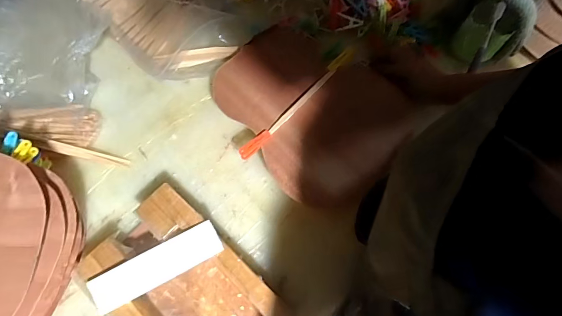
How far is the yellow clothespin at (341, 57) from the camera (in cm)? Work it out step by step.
Edges: (330, 71), (355, 48)
Physical span ≈ 5.6 cm
Span in the image = √((355 − 330)² + (71 − 48)²) = 34 px
Focal length ≈ 340 px
Depth = focal length × physical span ÷ span in the image = 340 × 5.6 ÷ 34 = 56.0 cm
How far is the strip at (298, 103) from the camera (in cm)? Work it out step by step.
Edges: (332, 70), (269, 133)
Physical span ≈ 14.5 cm
Span in the image = √((332 − 269)² + (133 − 70)²) = 89 px
Depth = focal length × physical span ÷ span in the image = 340 × 14.5 ÷ 89 = 55.4 cm
